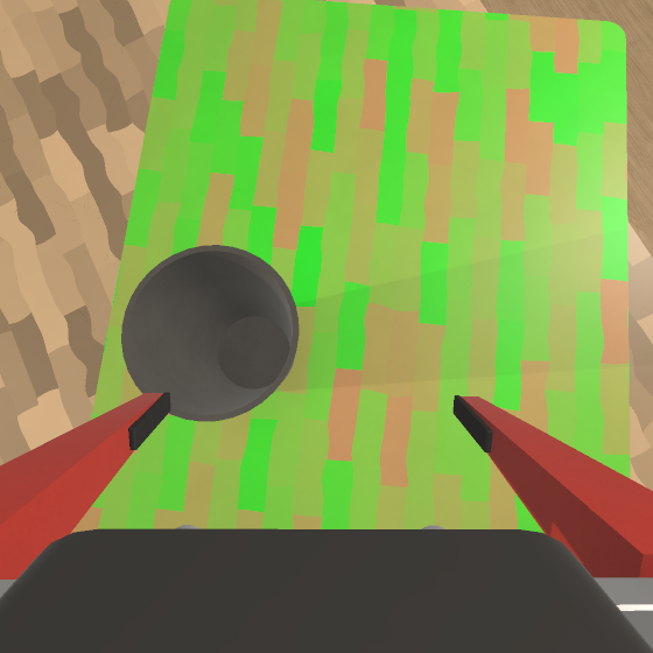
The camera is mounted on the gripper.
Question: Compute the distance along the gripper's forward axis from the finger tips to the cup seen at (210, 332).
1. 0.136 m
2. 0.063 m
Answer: 1. 0.136 m

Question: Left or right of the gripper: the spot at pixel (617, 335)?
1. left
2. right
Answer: 2. right

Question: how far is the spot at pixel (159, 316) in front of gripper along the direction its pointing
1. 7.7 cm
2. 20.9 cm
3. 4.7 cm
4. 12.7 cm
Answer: 1. 7.7 cm

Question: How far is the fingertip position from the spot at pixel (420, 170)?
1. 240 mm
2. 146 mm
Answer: 1. 240 mm

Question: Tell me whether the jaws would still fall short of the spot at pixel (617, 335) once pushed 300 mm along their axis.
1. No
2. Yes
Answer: 1. No

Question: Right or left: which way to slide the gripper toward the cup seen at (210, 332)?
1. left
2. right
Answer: 1. left

